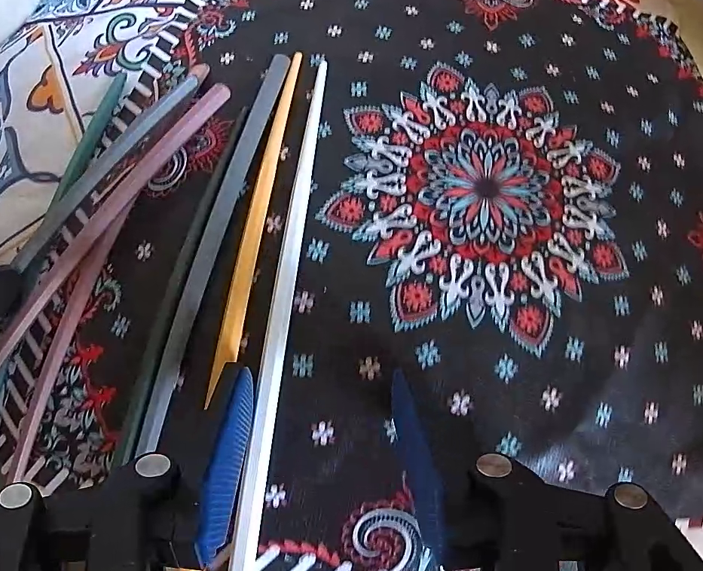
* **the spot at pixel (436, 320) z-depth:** 13.3 centimetres.
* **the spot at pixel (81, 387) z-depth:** 12.9 centimetres.
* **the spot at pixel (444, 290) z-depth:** 13.5 centimetres.
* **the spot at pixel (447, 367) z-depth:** 12.9 centimetres.
